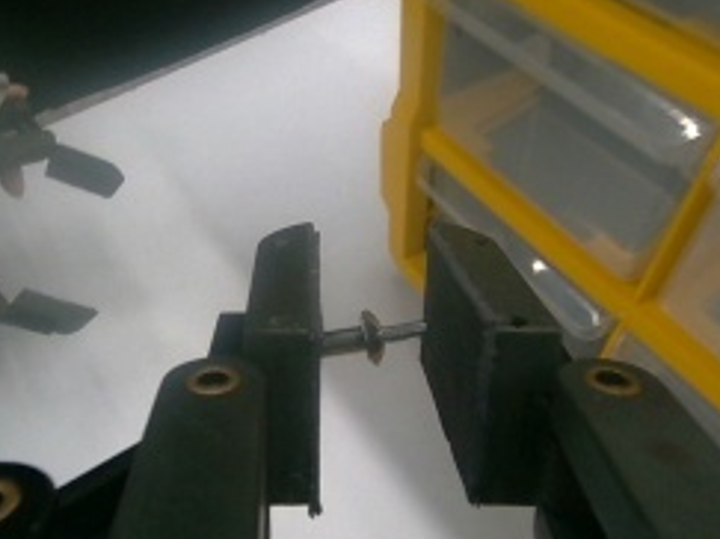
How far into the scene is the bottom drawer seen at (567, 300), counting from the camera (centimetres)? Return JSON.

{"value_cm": 26.5}

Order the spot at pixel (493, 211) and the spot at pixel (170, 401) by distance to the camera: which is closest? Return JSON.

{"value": "spot at pixel (170, 401)"}

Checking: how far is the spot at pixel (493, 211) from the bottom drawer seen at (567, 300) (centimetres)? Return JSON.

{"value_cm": 4.9}

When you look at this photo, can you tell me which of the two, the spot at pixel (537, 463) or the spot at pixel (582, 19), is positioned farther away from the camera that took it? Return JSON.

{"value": "spot at pixel (582, 19)"}

